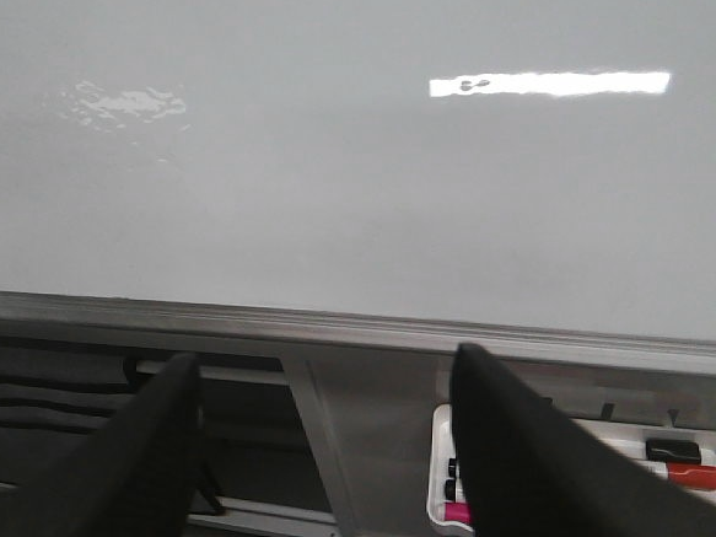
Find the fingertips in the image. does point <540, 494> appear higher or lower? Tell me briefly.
In the image, point <540, 494> appears lower than the fingertips.
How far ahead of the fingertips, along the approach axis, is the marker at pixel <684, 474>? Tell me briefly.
217mm forward.
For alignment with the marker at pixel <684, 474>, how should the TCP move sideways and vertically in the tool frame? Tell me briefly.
I'd say 239mm right and 223mm down.
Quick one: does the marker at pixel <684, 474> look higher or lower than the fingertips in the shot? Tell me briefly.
In the shot, the marker at pixel <684, 474> appears lower than the fingertips.
